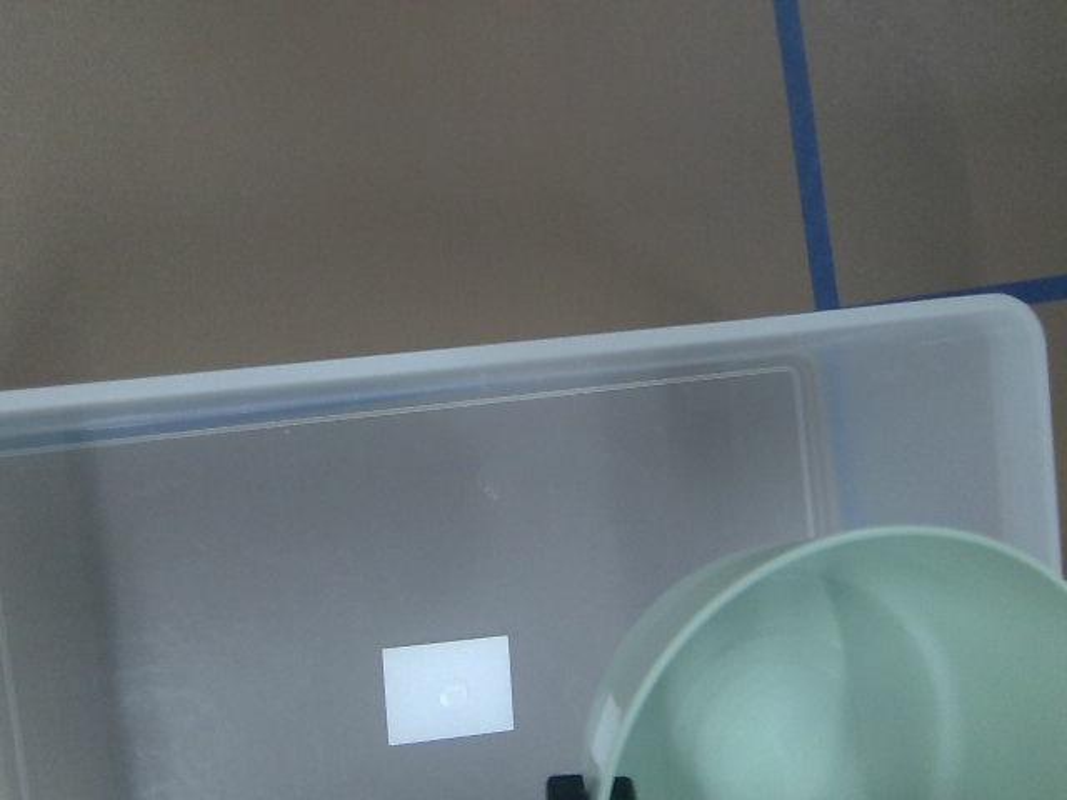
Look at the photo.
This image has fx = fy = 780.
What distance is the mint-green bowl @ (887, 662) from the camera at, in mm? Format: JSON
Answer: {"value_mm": 199}
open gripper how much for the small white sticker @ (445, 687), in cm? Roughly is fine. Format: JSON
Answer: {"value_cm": 4}
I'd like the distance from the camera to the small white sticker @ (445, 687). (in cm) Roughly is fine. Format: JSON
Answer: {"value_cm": 28}
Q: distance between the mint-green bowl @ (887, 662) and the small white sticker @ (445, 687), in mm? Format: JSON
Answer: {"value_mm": 149}
